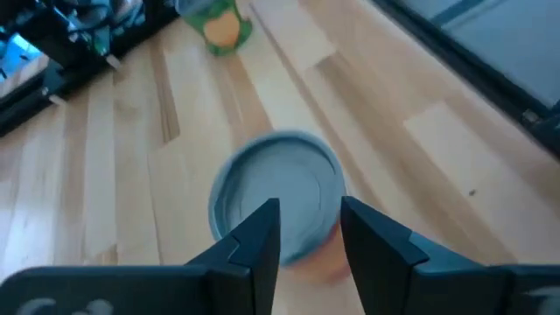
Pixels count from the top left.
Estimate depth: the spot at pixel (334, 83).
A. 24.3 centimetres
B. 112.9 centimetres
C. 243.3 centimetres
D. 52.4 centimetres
A
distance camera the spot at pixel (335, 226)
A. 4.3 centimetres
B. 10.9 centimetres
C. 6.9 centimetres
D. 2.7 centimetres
B
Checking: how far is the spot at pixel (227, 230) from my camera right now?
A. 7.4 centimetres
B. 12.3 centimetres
B
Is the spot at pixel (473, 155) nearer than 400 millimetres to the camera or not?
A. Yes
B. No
A
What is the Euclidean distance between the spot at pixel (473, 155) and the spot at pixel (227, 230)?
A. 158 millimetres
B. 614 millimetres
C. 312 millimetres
A
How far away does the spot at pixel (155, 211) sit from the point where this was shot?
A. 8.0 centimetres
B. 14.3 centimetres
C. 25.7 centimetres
C
